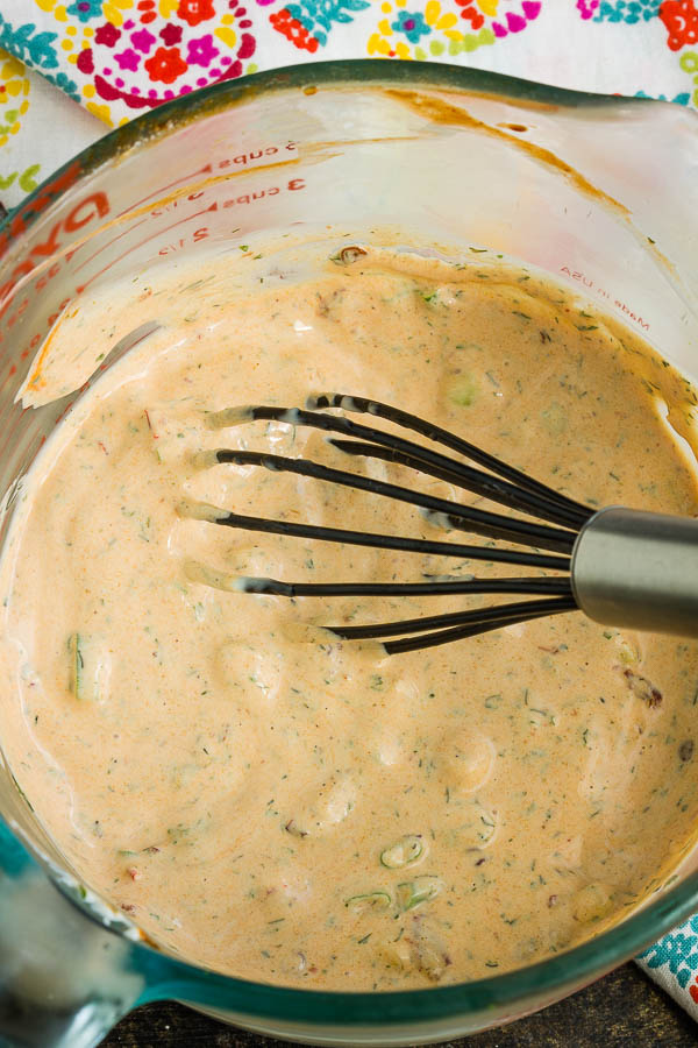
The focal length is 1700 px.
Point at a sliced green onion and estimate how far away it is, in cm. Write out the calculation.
Position in the image: (76, 664)
Edge pixels: (75, 634), (77, 698)
Span in the image = sqrt((77 - 75)^2 + (698 - 634)^2) = 64 px
Real span: about 1.2 cm
Distance = focal length * real span / span in the image = 1700 * 1.2 / 64 = 31.9 cm
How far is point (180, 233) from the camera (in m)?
0.319
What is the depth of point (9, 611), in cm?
32.1
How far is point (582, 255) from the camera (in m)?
0.329
